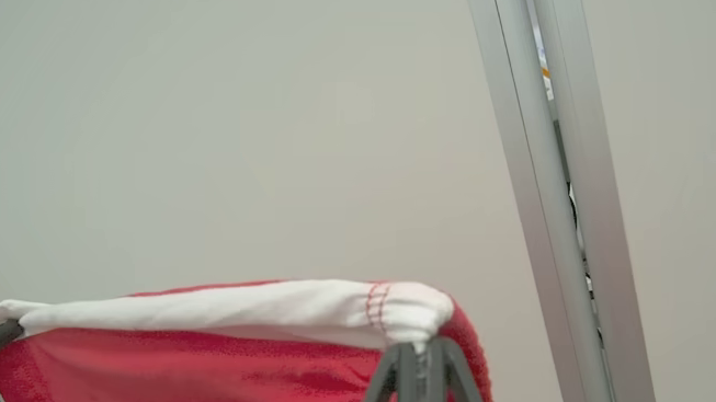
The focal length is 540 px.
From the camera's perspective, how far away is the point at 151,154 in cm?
61.1

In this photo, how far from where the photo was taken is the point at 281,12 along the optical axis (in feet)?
1.617

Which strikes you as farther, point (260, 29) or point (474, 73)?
point (260, 29)

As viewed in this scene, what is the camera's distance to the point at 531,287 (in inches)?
15.90

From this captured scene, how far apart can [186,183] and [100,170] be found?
0.142 m

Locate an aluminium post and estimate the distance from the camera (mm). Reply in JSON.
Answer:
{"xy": [559, 201], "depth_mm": 387}

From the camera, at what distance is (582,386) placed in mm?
392

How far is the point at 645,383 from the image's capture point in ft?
1.204

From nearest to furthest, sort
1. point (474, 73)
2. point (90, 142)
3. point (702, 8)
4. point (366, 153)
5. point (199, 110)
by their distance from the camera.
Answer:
point (702, 8) → point (474, 73) → point (366, 153) → point (199, 110) → point (90, 142)

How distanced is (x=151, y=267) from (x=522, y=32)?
0.476m

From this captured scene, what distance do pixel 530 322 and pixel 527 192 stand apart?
10.3 centimetres

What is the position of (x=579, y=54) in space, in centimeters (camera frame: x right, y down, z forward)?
(15.2, -10.1, 36.9)

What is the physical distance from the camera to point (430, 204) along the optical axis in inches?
17.32

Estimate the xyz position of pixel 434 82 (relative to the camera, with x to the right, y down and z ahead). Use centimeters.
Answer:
(6.0, -9.0, 42.5)

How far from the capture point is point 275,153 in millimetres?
519

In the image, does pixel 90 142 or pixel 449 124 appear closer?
pixel 449 124

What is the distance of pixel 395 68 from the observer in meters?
0.441

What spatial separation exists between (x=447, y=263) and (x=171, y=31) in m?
0.356
